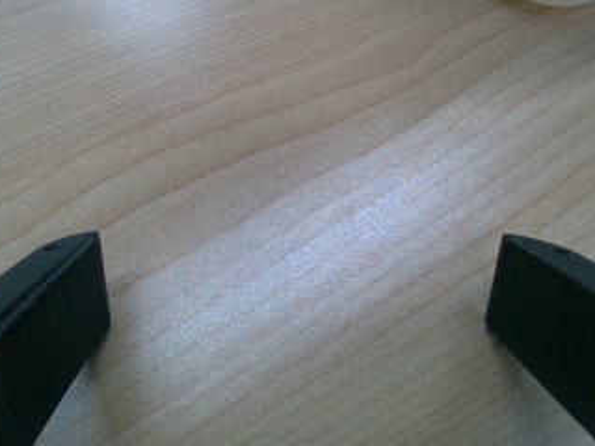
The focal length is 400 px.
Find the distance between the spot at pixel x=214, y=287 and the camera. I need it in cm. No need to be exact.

10 centimeters

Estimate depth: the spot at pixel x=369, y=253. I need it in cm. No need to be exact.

11 centimeters

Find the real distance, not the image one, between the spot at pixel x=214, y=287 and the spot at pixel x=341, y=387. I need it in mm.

38 millimeters

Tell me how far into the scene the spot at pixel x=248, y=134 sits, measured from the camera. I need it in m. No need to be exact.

0.12 meters

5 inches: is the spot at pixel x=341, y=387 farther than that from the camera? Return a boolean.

false

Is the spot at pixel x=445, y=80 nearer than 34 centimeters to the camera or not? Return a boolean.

true

